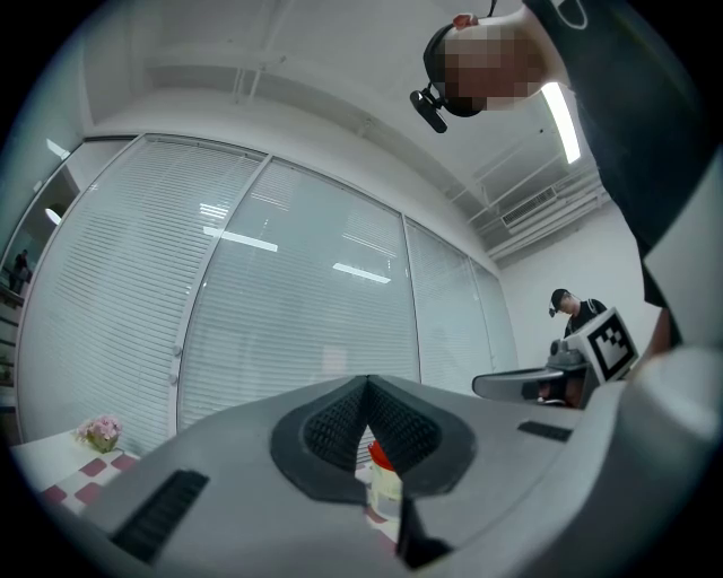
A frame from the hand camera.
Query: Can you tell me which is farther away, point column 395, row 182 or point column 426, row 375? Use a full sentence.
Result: Comparing how far point column 395, row 182 and point column 426, row 375 are from the camera, the farther is point column 395, row 182.
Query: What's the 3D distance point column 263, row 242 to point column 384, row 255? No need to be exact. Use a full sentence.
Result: The straight-line distance between point column 263, row 242 and point column 384, row 255 is 71 cm.
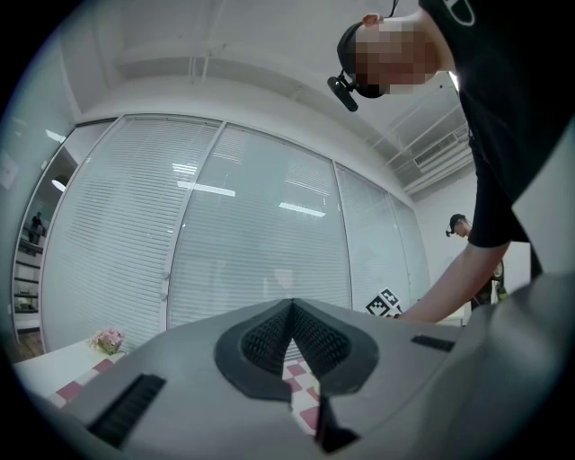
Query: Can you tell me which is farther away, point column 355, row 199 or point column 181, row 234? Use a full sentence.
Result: Comparing how far point column 355, row 199 and point column 181, row 234 are from the camera, the farther is point column 355, row 199.
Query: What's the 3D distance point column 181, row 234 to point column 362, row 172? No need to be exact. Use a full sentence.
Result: The straight-line distance between point column 181, row 234 and point column 362, row 172 is 195 cm.
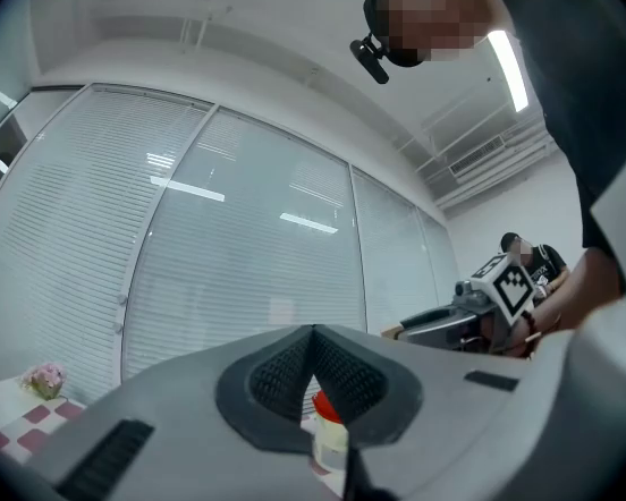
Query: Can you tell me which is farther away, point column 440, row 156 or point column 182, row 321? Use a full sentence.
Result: Comparing how far point column 440, row 156 and point column 182, row 321 are from the camera, the farther is point column 440, row 156.
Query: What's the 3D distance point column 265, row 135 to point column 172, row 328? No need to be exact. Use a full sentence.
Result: The straight-line distance between point column 265, row 135 and point column 172, row 328 is 118 cm.
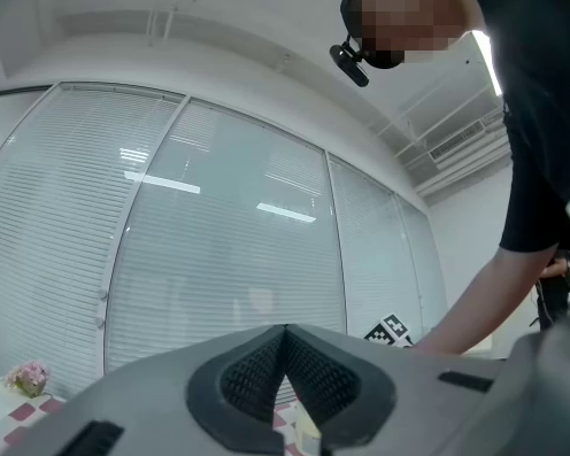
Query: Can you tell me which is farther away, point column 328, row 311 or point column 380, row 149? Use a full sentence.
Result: Comparing how far point column 328, row 311 and point column 380, row 149 are from the camera, the farther is point column 380, row 149.
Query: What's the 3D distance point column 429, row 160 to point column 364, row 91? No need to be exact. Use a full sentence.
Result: The straight-line distance between point column 429, row 160 and point column 364, row 91 is 181 cm.
